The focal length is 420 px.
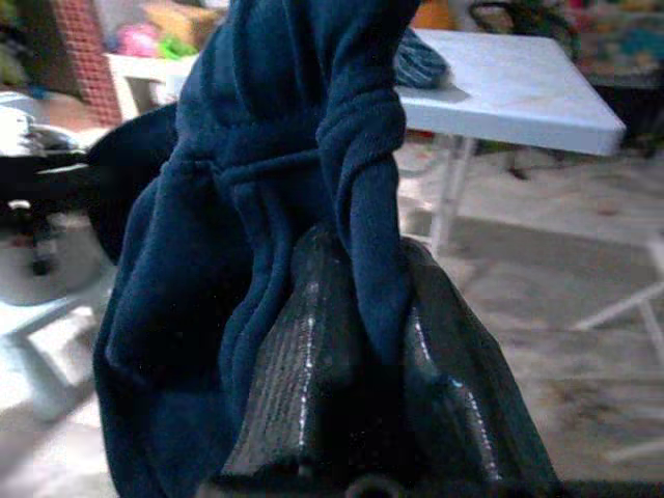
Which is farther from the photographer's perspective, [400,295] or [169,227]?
[169,227]

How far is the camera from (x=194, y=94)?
0.11 metres

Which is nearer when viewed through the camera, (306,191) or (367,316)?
(367,316)

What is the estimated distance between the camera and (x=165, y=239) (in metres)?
0.11

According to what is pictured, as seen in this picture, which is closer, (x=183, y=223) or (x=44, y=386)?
(x=183, y=223)

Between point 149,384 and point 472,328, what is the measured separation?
0.09 metres

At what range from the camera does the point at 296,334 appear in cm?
6.0

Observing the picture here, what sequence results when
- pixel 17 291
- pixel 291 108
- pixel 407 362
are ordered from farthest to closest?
pixel 17 291 → pixel 291 108 → pixel 407 362

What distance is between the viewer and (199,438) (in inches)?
4.33

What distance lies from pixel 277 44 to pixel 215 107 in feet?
0.08

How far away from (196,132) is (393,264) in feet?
0.23

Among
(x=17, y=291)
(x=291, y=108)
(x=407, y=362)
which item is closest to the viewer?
(x=407, y=362)

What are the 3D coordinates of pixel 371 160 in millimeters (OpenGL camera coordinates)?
(6, 13, -68)

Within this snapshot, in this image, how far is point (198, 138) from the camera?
0.350 ft

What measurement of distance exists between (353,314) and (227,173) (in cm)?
5.4

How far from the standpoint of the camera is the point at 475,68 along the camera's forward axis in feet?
2.82

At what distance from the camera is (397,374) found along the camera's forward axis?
0.06m

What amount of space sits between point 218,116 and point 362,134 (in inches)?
1.93

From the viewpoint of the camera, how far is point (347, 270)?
0.07m

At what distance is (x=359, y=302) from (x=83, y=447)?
43.73 inches

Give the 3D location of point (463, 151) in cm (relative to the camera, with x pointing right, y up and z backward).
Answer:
(29.1, 20.4, -94.3)

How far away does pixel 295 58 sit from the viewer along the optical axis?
0.09 meters

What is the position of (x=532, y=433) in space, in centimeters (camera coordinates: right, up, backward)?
(2.7, -2.5, -5.7)
